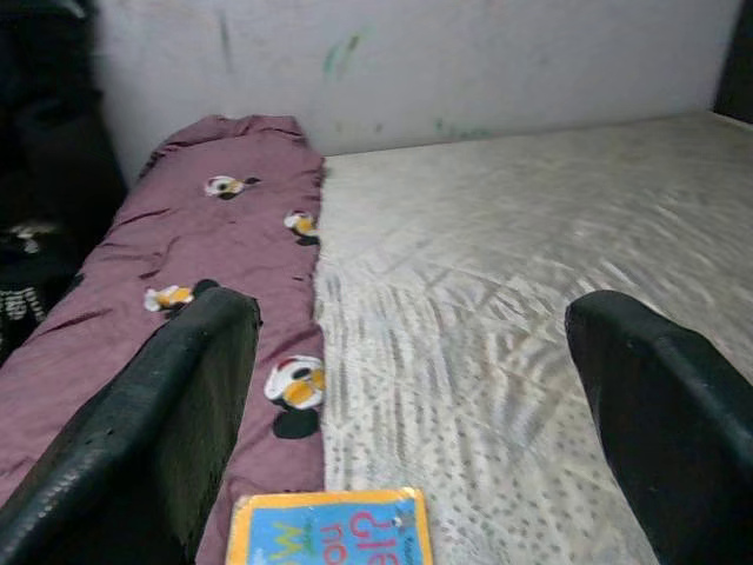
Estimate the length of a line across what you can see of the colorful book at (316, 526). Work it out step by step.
Real span ≈ 17.9 cm
Edge pixels: (231, 526), (427, 526)
Span in the image = 427 - 231 = 196 px
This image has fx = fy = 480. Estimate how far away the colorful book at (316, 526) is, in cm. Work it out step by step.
Depth = focal length · real span / span in the image = 480 · 17.9 / 196 = 43.8 cm
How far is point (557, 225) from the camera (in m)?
0.925
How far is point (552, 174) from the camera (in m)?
1.142
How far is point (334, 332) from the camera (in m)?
0.707
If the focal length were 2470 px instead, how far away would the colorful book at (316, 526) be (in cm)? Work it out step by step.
Depth = focal length · real span / span in the image = 2470 · 17.9 / 196 = 225.6 cm
